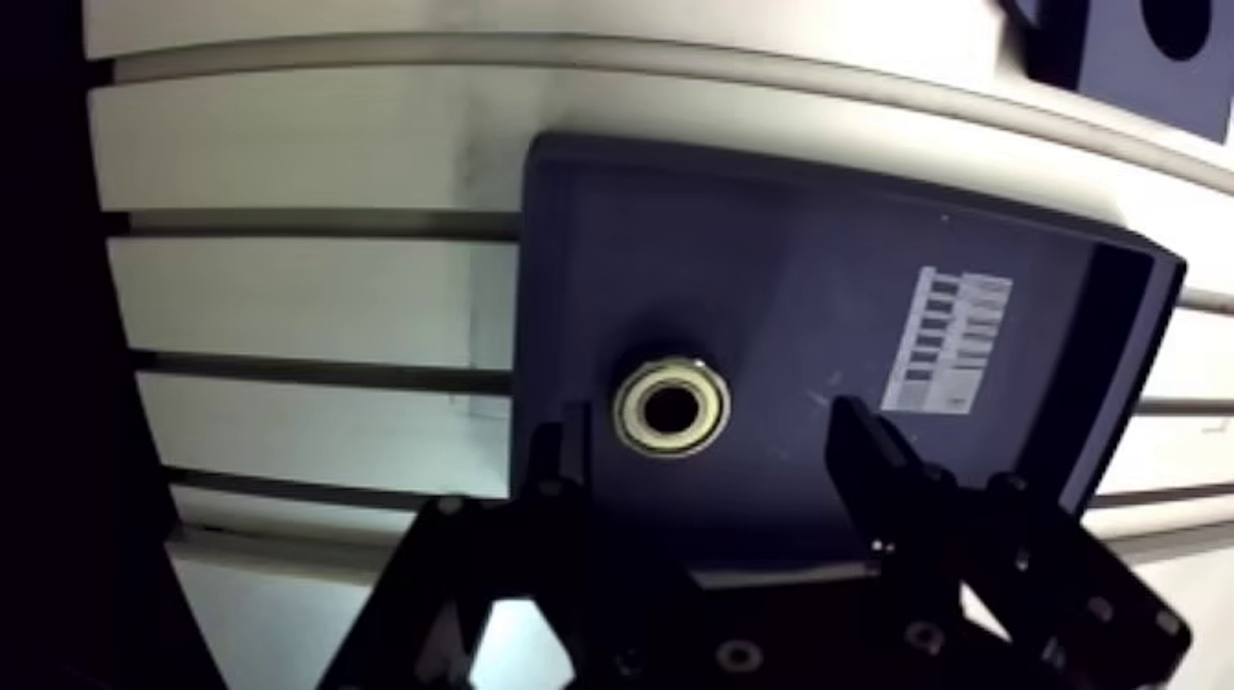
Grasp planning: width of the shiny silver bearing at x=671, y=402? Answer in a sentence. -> To grasp the shiny silver bearing at x=671, y=402, the gripper must open about 3.4 cm.
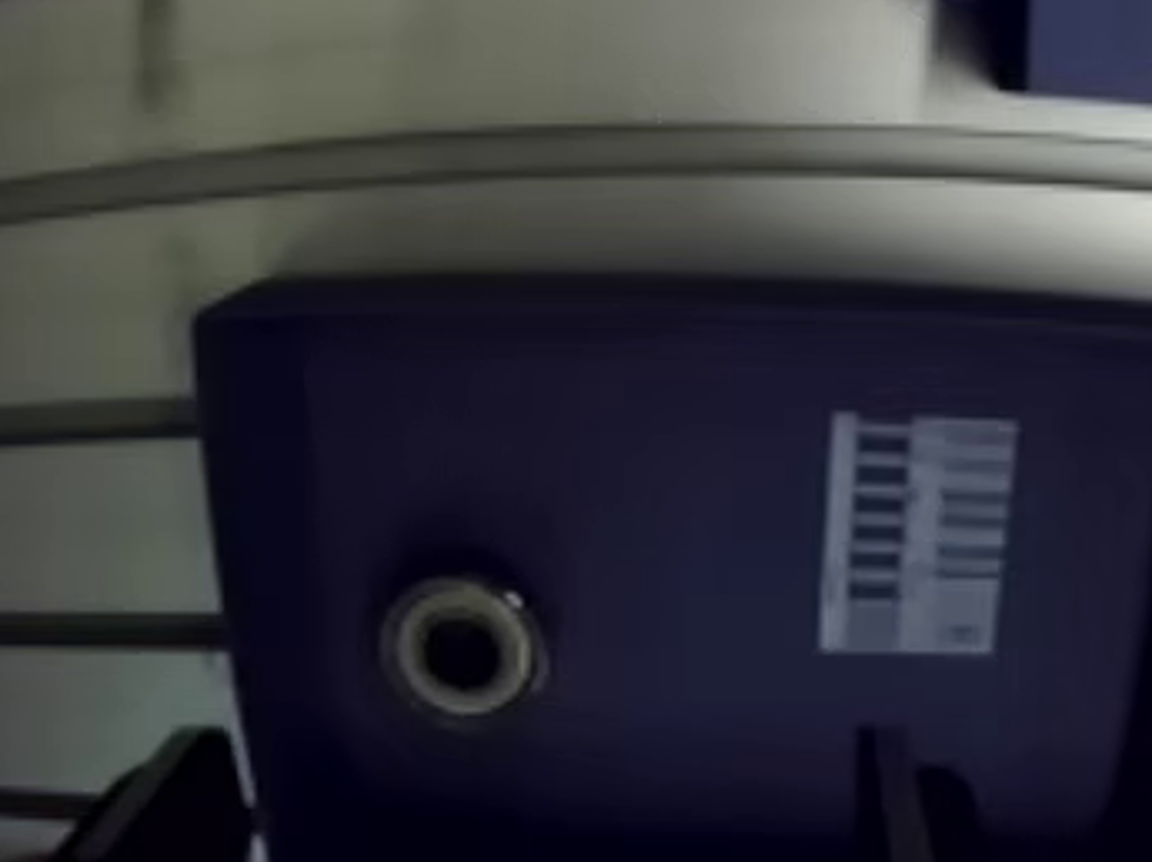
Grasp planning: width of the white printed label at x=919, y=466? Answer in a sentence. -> To grasp the white printed label at x=919, y=466, the gripper must open about 3.6 cm.
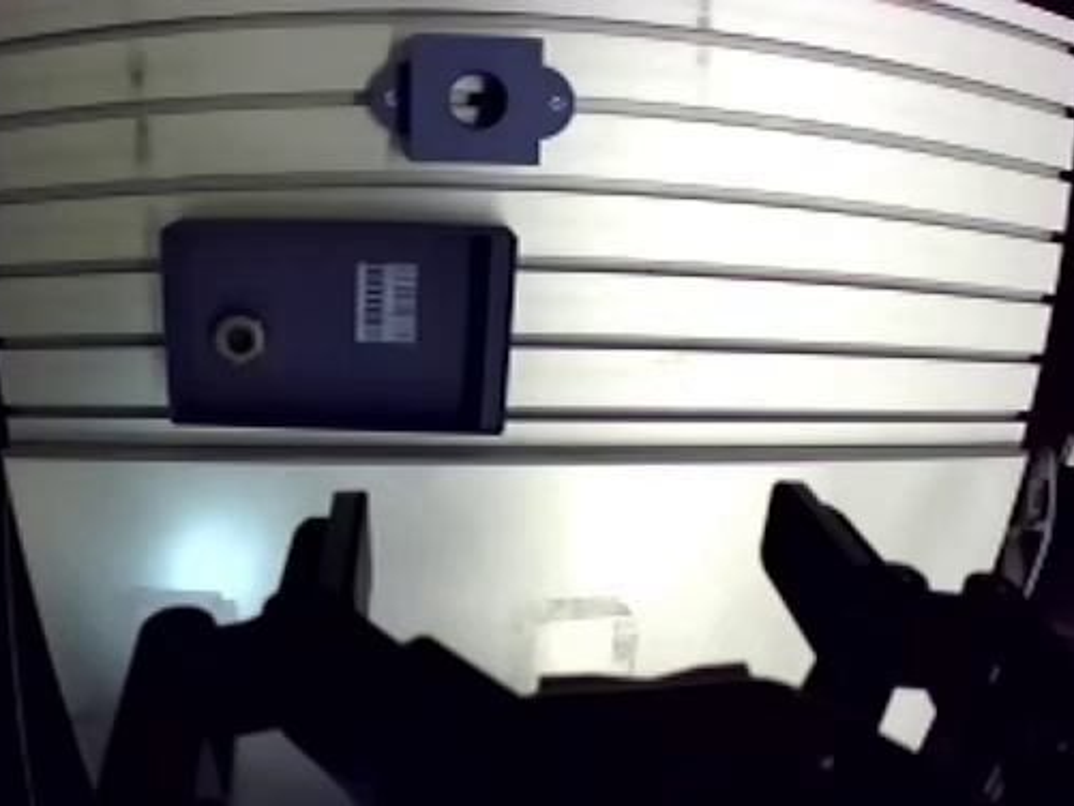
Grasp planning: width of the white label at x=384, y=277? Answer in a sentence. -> To grasp the white label at x=384, y=277, the gripper must open about 3.7 cm.
